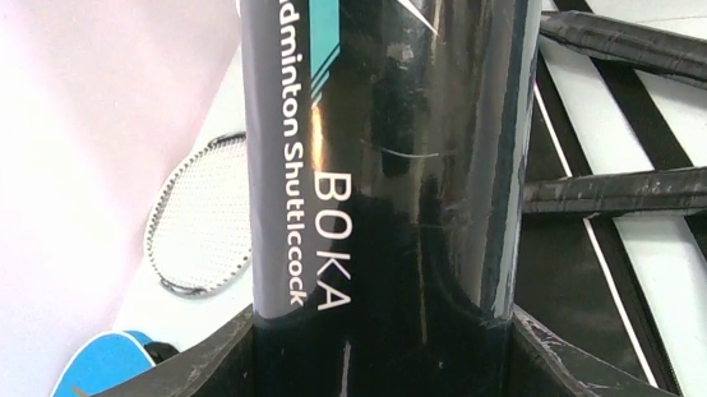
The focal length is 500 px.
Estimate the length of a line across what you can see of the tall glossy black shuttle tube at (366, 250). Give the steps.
True size ≈ 5.7 cm
Edge pixels: (253, 250), (516, 250)
Size in pixels = 516 - 253 = 263 px
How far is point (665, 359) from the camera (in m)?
0.27
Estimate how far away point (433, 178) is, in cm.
9.1
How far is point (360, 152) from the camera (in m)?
0.09
